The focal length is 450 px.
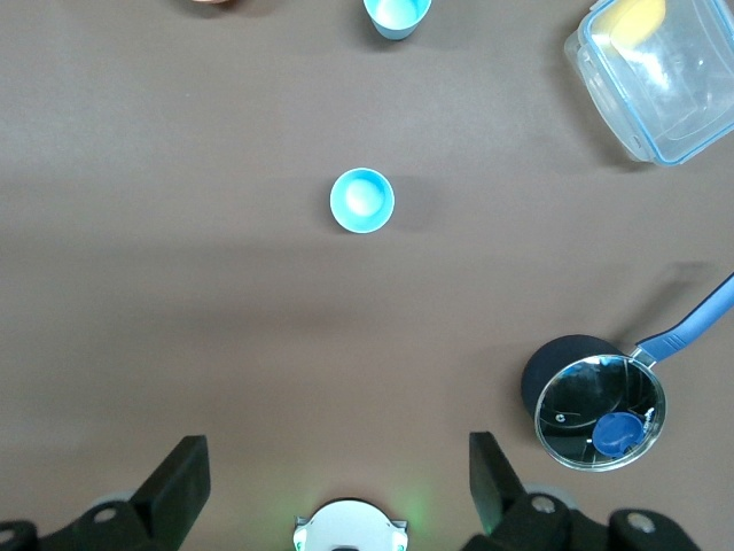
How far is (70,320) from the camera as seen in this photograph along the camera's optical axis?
671 millimetres

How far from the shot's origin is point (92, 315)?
667mm

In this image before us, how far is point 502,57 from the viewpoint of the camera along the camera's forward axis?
0.561 meters

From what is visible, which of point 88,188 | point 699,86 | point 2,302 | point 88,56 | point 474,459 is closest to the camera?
point 474,459

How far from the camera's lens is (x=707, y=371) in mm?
650

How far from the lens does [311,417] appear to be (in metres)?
0.695

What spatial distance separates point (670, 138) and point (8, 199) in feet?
2.918

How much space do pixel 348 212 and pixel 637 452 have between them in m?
0.499

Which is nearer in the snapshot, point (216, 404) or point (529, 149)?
point (529, 149)

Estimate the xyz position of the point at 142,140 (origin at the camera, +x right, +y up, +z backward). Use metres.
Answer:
(-0.311, 0.187, -0.603)

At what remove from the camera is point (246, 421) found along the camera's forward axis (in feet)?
2.301

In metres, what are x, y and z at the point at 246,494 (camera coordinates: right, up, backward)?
(-0.207, -0.361, -0.735)

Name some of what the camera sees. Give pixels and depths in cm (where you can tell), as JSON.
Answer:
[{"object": "paler blue cup", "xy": [361, 200], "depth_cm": 59.2}, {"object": "sky-blue cup", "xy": [397, 15]}, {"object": "clear box", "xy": [688, 103]}, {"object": "dark pot", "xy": [601, 409], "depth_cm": 59.6}]

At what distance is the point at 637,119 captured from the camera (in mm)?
516

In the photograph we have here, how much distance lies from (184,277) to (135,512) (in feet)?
1.910

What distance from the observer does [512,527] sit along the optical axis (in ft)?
0.316

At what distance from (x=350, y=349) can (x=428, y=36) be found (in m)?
0.439
